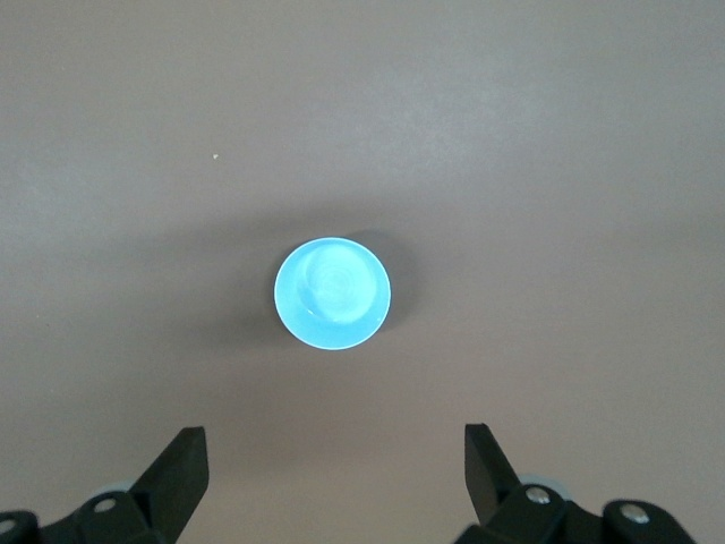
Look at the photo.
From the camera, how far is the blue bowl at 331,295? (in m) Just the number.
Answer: 0.498
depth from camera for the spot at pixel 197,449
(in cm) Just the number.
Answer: 14.1
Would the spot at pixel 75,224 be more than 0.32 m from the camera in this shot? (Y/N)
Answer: Y
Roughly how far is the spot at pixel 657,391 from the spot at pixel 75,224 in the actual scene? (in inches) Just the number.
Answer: 27.7
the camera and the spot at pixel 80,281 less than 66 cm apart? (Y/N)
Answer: Y
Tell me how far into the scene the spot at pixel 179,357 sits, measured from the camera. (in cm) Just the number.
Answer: 51.6
